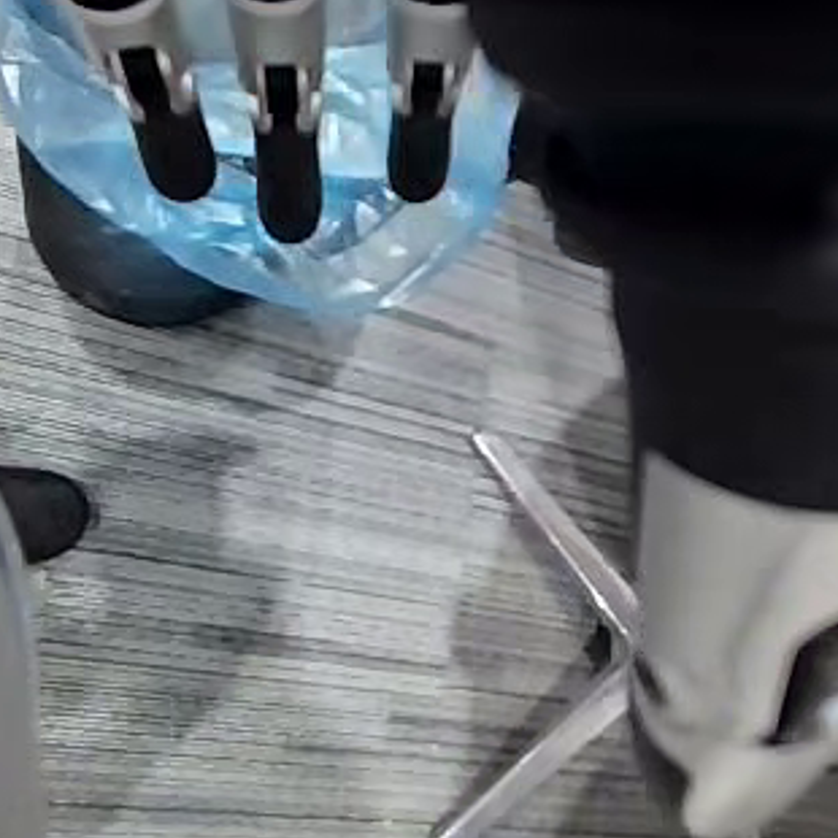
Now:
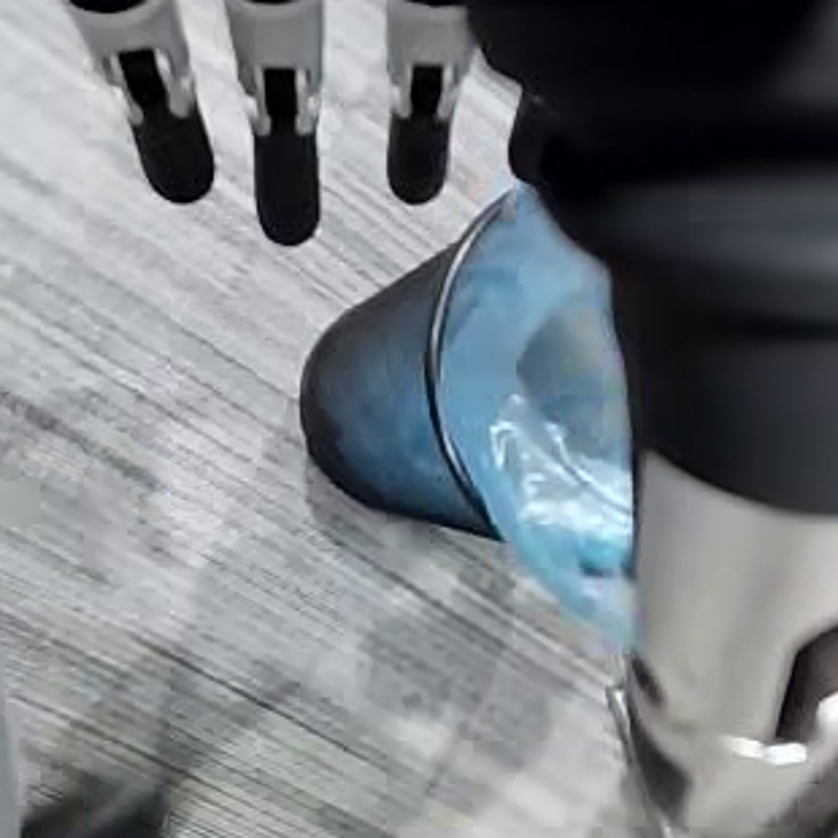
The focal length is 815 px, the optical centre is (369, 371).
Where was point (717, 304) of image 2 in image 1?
on the gripper
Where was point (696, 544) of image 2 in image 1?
on the gripper
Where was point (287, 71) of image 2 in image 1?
on the gripper
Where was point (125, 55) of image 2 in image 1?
on the gripper
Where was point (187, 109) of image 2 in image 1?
on the gripper
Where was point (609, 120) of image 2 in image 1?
on the gripper
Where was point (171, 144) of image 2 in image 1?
on the gripper
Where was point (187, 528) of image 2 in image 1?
out of view
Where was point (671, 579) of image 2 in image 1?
on the gripper
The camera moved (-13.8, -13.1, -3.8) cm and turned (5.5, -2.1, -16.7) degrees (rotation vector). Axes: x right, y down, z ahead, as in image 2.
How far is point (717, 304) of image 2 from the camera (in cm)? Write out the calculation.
Same point in image 1: it moves with the camera, so can't triangulate
Depth by eye: about 5.3 cm
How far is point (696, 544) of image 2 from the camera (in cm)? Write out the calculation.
Same point in image 1: it moves with the camera, so can't triangulate
Depth by eye: about 6.5 cm
